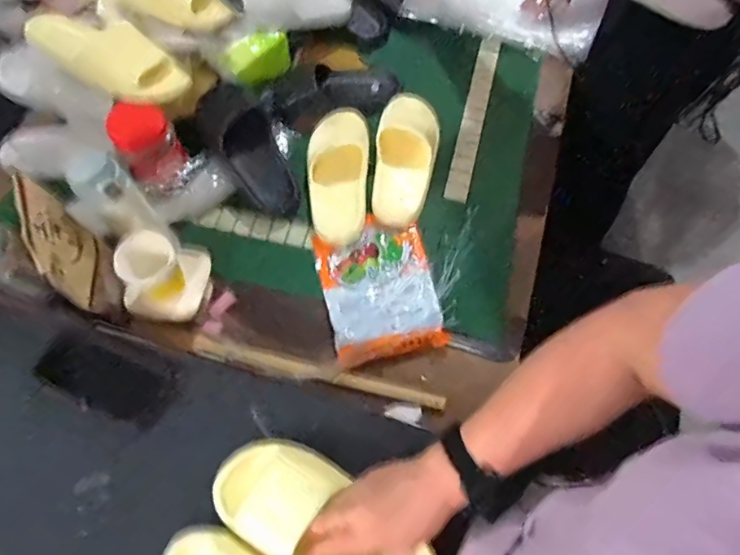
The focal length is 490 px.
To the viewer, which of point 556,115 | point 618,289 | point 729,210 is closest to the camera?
point 556,115

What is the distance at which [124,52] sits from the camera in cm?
77.7

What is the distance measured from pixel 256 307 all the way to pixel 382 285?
20.3 cm

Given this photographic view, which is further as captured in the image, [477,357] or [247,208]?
[247,208]

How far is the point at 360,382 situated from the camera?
2.302 feet

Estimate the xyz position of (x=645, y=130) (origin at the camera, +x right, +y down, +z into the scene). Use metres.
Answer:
(0.547, -0.291, 0.980)

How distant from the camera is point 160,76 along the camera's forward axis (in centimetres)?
76.0

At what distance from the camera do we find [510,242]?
807 mm

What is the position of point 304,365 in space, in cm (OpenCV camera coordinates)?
(-9.4, 12.6, 70.5)

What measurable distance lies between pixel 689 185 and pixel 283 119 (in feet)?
4.837

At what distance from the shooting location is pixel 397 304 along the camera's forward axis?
2.496 feet

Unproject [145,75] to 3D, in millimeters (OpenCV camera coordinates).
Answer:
(-334, -301, 737)

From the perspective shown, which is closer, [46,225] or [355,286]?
[46,225]

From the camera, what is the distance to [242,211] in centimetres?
83.1

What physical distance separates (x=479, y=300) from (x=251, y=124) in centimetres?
49.0

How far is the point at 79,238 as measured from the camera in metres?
0.657

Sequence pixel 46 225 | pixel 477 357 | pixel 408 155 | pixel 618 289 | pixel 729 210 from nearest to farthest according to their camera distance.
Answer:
pixel 46 225, pixel 477 357, pixel 408 155, pixel 618 289, pixel 729 210

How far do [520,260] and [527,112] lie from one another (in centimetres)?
33.4

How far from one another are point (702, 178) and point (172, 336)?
5.814ft

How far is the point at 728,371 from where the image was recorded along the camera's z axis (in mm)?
290

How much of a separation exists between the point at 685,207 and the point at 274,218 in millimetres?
1491

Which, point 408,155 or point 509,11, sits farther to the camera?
point 509,11

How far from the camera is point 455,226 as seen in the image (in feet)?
2.622
